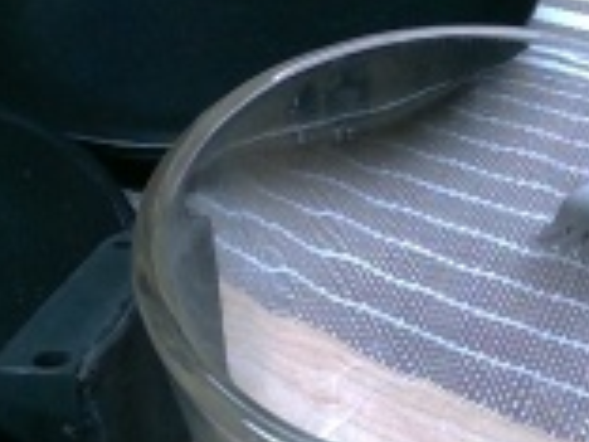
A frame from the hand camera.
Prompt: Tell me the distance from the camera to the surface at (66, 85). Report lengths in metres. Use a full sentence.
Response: The photo places the surface at (66, 85) at a depth of 0.282m.

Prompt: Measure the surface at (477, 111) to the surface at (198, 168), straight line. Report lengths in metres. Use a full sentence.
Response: The real-world distance between the surface at (477, 111) and the surface at (198, 168) is approximately 0.041m.

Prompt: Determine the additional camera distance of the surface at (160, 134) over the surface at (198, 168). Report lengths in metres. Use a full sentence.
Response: Along the viewing axis, the surface at (160, 134) lies beyond the surface at (198, 168) by 0.146m.

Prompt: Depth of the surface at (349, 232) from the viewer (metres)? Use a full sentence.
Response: The photo places the surface at (349, 232) at a depth of 0.120m.

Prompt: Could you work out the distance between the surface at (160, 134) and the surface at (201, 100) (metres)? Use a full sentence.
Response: Measured in 3D, the distance from the surface at (160, 134) to the surface at (201, 100) is 0.038m.

